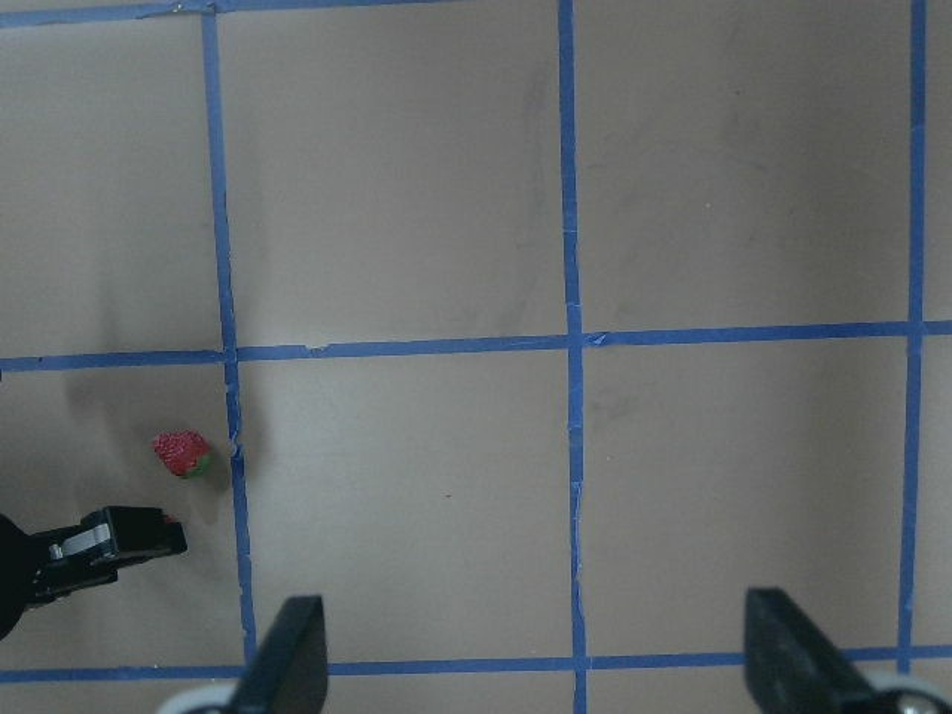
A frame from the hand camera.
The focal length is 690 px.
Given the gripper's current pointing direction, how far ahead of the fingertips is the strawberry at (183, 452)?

Around 30.4 cm to go.

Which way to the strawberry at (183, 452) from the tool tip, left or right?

Confirmed: left.

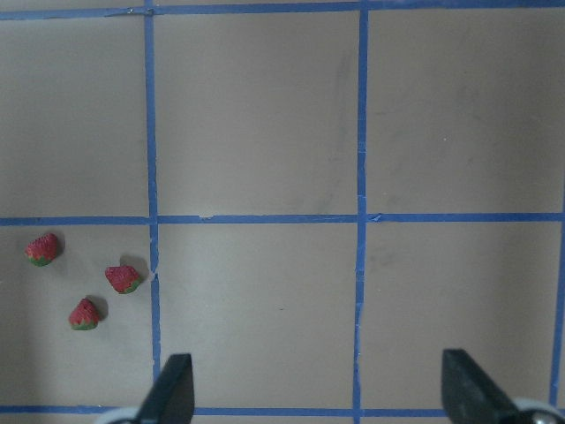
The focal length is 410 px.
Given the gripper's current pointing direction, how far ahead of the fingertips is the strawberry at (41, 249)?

Around 30.3 cm to go.

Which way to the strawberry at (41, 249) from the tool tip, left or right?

Confirmed: left.

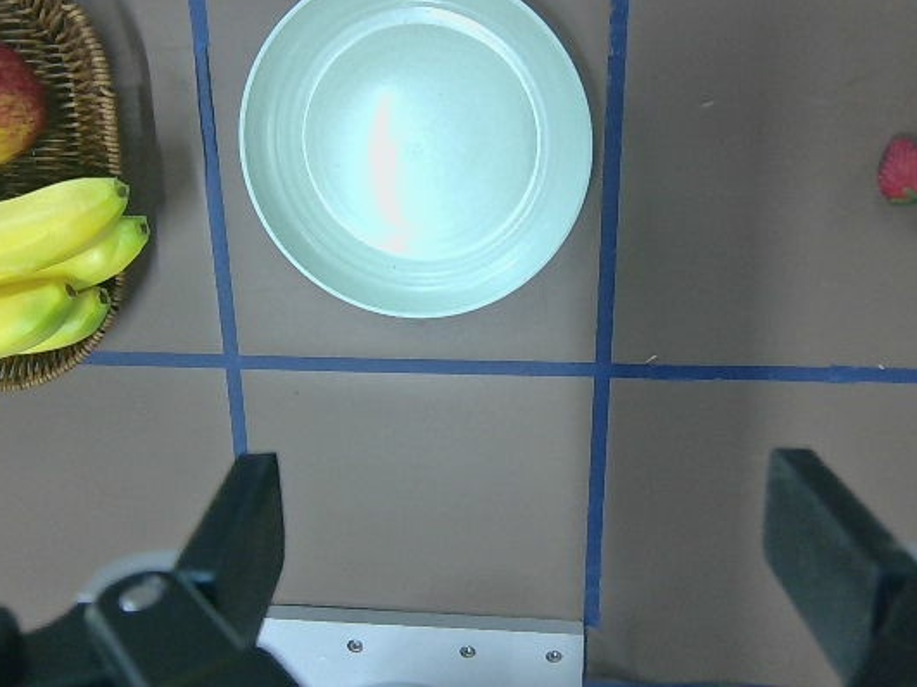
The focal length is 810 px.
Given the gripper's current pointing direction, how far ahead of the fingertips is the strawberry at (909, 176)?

Around 29.0 cm to go.

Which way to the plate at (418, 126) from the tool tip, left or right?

Confirmed: left.

